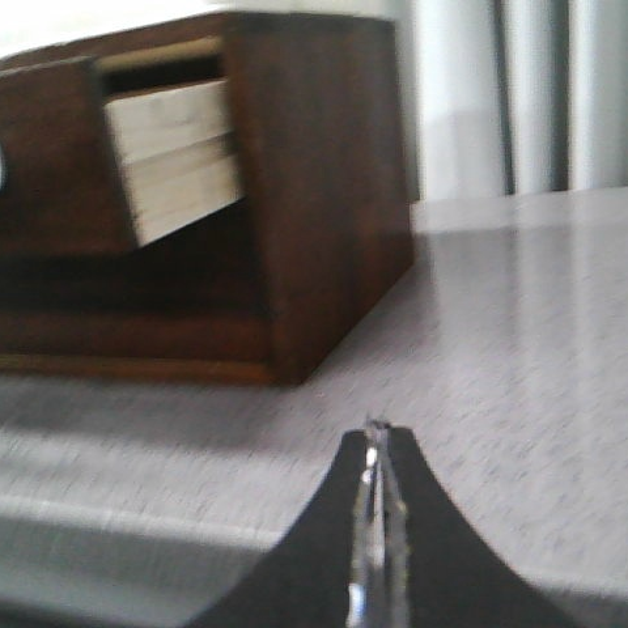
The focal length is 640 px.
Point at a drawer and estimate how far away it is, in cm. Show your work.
Position in the image: (117, 143)
Endpoints: (74, 59), (103, 252)
Apparent span = √((103 - 74)² + (252 - 59)²) = 195 px
Actual span ≈ 8.1 cm
Distance = focal length · actual span / apparent span = 640 · 8.1 / 195 = 26.6 cm
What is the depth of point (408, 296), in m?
0.53
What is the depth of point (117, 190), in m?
0.28
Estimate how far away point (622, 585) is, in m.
0.23
